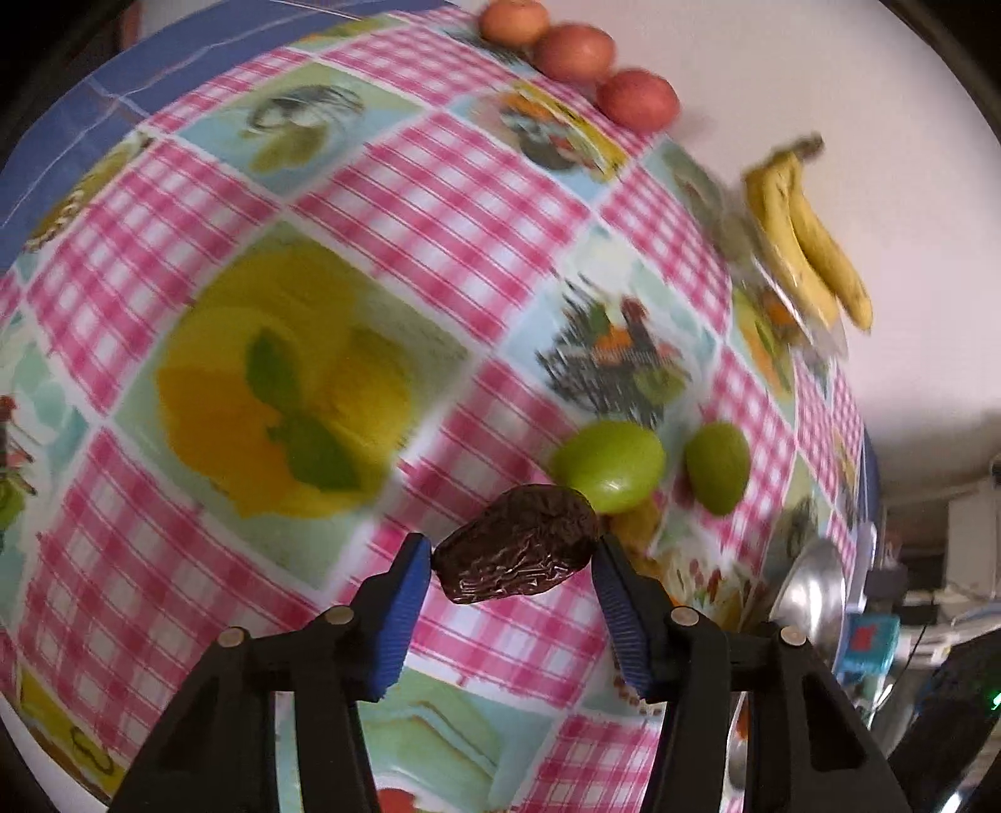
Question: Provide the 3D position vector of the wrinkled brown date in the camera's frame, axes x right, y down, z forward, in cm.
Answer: (0.8, 3.0, 11.7)

